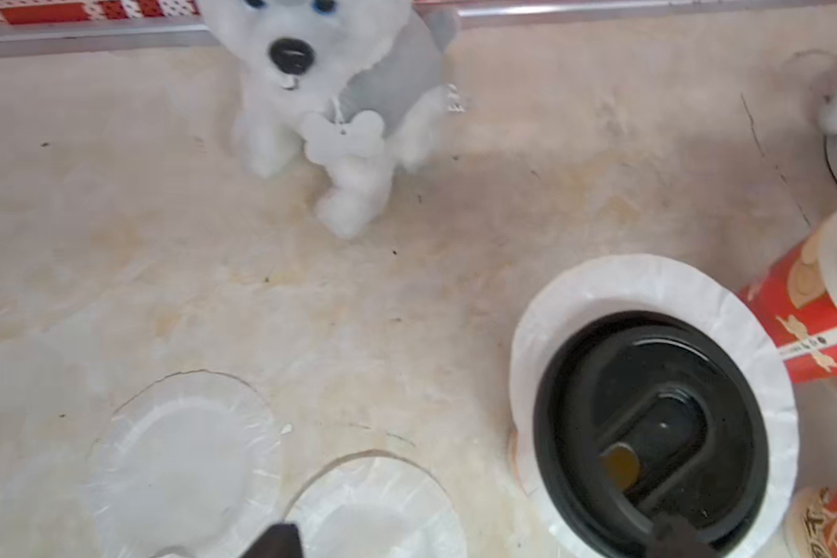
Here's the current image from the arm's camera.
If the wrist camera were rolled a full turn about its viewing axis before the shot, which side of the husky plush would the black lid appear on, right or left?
right

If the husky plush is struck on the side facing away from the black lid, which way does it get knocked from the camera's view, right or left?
right

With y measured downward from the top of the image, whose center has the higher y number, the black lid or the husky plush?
the black lid

